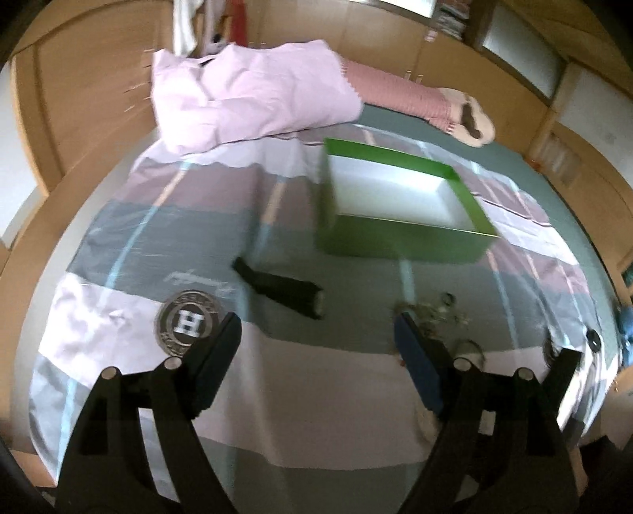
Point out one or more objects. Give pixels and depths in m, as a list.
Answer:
- striped plush toy (427, 103): 0.810 m
- green box (400, 206): 0.413 m
- pink duvet (245, 91): 0.433 m
- black flashlight (285, 291): 0.259 m

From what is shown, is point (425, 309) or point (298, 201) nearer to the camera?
point (425, 309)

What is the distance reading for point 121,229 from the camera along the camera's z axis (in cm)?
27.6

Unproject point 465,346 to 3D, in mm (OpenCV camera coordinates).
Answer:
(199, 128, 262)

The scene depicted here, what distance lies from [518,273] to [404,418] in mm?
379

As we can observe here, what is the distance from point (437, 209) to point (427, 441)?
15.95 inches

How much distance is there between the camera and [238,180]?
14.98 inches

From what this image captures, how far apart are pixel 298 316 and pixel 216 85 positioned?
19.86 inches

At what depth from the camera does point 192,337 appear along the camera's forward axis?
0.218m

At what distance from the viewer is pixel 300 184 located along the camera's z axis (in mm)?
404

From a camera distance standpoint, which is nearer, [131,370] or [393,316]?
[131,370]

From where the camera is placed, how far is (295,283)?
0.264 m

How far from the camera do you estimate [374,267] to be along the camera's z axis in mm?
320

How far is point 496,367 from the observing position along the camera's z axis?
0.798ft

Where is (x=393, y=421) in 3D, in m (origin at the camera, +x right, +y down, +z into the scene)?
(0.079, 0.176, 0.196)

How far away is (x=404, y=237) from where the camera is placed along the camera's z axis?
29.5cm

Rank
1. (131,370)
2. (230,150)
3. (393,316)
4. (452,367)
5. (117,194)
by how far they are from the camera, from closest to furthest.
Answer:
(452,367) < (131,370) < (393,316) < (117,194) < (230,150)

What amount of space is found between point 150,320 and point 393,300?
11.42 inches
